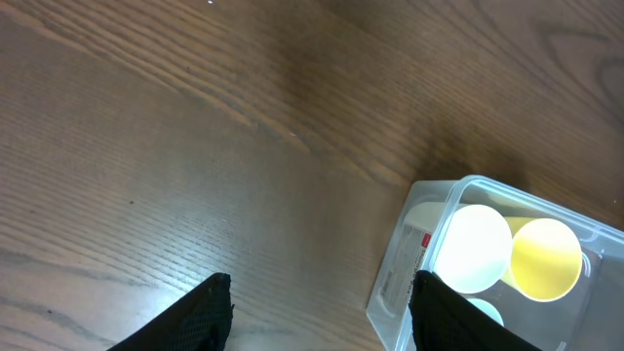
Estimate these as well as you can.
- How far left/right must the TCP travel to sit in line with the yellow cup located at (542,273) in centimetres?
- Right: 21.7 cm
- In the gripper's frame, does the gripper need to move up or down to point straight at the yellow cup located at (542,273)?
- Down
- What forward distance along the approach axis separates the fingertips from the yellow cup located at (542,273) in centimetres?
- 15.7 cm
